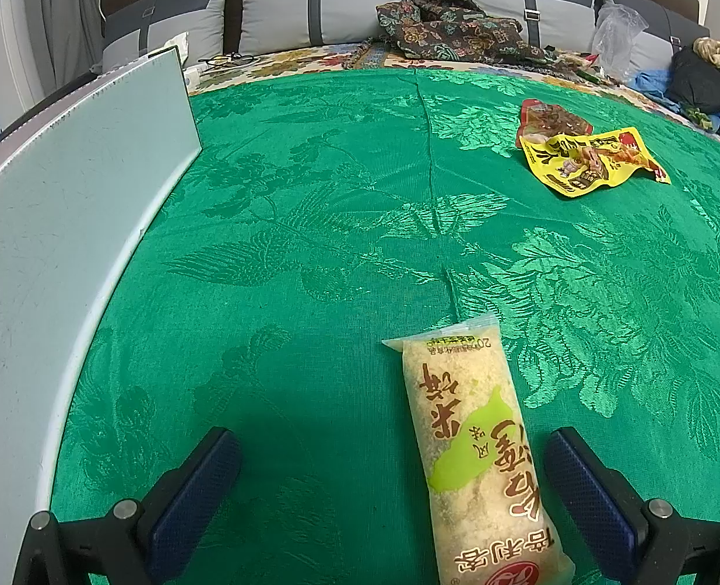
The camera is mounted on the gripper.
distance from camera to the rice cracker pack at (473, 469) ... 0.09 meters
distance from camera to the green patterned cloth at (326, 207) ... 0.20 meters
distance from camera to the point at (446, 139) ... 0.25 meters
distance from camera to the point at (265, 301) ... 0.16 meters
